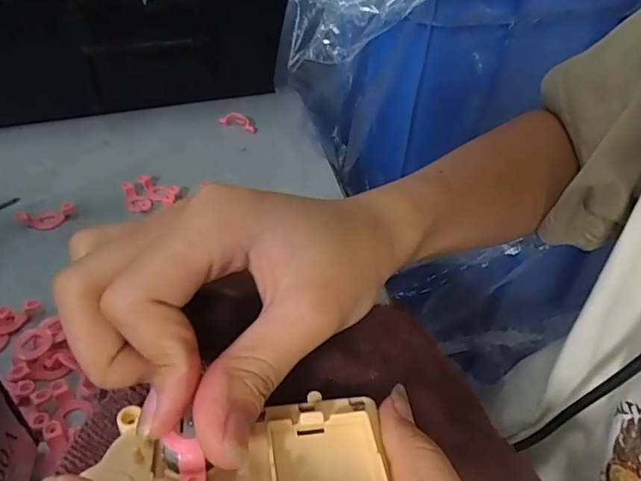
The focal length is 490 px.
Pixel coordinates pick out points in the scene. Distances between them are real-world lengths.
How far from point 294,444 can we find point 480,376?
24.16 inches

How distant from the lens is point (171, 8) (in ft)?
1.23

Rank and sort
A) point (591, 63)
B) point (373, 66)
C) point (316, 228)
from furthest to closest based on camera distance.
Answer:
point (373, 66) > point (591, 63) > point (316, 228)

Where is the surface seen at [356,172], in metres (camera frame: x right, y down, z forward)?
(0.031, -0.060, 0.425)

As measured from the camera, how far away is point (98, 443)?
152mm

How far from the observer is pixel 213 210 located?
0.464ft

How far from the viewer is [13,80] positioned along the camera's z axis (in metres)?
0.38

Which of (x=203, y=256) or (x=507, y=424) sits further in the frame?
(x=507, y=424)

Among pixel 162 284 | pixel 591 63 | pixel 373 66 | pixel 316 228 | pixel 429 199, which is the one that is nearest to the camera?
pixel 162 284

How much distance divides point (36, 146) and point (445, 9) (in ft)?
1.10

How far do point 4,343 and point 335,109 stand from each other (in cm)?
30.1

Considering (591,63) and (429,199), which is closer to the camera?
(429,199)

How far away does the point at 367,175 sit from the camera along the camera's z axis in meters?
0.43

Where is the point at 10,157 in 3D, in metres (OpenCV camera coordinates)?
(-0.249, -0.067, 0.390)

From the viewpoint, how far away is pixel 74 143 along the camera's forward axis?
403mm

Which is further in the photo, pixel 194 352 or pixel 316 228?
pixel 316 228

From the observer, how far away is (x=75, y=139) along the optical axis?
1.334ft

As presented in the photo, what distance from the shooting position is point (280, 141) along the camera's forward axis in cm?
40.8

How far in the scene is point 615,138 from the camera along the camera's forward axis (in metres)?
0.23

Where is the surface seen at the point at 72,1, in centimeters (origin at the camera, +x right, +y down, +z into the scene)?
(-17.7, -17.1, 34.7)

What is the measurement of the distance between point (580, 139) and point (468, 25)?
12.6cm

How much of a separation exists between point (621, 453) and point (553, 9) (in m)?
0.31

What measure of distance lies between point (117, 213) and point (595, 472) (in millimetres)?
327
